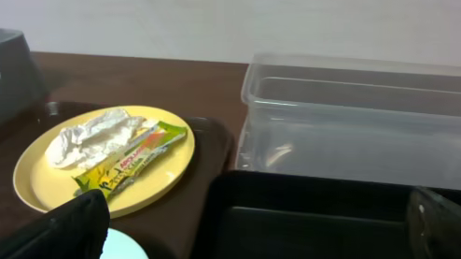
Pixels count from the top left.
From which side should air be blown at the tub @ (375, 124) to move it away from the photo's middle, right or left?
Left

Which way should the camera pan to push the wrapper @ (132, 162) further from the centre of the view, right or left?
Right

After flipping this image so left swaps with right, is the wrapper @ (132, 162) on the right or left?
Right

